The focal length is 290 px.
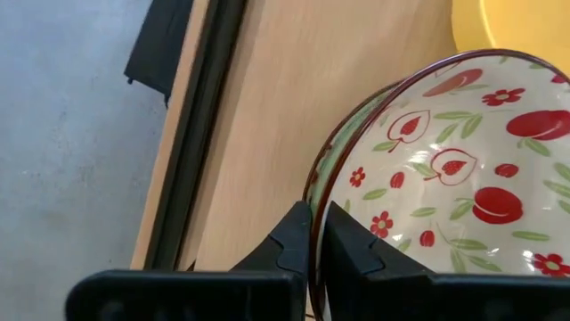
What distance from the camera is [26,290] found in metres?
0.992

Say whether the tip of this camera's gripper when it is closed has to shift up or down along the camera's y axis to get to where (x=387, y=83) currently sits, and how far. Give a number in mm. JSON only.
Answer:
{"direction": "up", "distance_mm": 60}

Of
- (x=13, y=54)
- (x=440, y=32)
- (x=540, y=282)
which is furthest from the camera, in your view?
(x=13, y=54)

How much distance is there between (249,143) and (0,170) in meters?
1.209

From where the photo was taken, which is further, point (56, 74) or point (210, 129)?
point (56, 74)

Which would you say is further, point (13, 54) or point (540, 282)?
point (13, 54)

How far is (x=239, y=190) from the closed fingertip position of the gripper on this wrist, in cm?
6.1

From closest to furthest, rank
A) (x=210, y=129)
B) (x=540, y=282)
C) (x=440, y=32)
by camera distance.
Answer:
(x=540, y=282), (x=440, y=32), (x=210, y=129)

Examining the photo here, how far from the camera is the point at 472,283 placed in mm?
34

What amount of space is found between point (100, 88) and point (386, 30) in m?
1.004

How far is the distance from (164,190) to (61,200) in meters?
1.016

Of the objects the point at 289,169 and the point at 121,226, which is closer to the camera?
the point at 289,169

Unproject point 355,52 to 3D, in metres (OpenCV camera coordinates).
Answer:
(0.035, -0.056, 0.146)

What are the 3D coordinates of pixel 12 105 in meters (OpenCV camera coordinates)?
(-0.880, -0.185, 0.916)

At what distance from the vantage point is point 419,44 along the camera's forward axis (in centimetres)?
14.3

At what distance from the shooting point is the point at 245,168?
6.15 inches

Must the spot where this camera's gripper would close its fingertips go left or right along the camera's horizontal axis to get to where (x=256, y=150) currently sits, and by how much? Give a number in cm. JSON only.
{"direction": "left", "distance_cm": 2.7}

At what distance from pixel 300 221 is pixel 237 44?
0.119 meters

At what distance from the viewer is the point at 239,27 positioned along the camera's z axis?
0.157 metres

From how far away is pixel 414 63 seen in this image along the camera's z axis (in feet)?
0.475

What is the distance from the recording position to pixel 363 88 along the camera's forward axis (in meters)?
0.148

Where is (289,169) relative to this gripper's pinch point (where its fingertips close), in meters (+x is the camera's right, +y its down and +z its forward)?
(-0.009, -0.016, 0.045)

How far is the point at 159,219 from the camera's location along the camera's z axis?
18.6cm

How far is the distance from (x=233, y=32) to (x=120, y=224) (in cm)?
97.8

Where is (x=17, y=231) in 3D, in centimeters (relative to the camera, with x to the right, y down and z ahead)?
(-91.1, 22.8, 96.2)

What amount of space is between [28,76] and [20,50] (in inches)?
3.13

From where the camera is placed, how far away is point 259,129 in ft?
0.502
